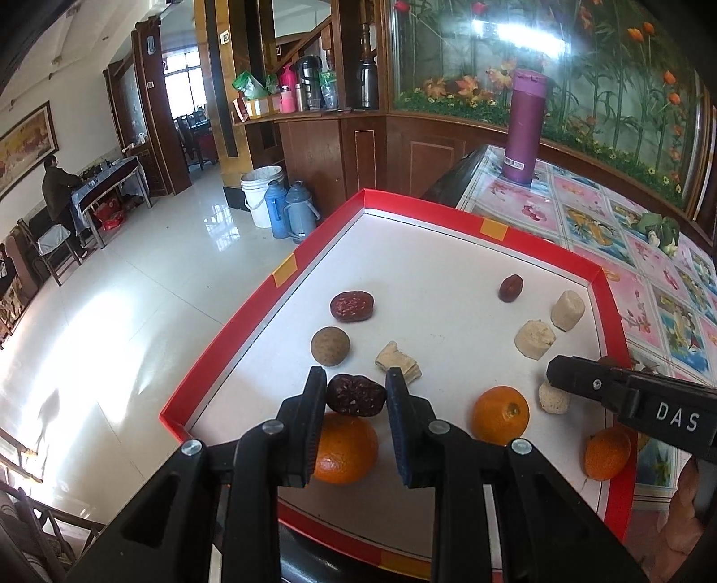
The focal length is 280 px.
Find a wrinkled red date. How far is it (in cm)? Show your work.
Location: (349, 306)
Endpoints: (330, 308), (373, 304)
Span in pixels = √((373 − 330)² + (308 − 304)²) = 43 px
Actual span ≈ 2.8 cm
Distance = focal length × actual span ÷ span in pixels = 280 × 2.8 ÷ 43 = 18.2 cm
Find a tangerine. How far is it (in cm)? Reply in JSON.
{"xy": [347, 454], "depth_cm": 9.8}
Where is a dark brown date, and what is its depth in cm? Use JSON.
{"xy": [352, 395], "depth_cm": 11.2}
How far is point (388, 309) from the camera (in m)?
0.19
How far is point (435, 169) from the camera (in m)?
1.27
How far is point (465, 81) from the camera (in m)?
0.90
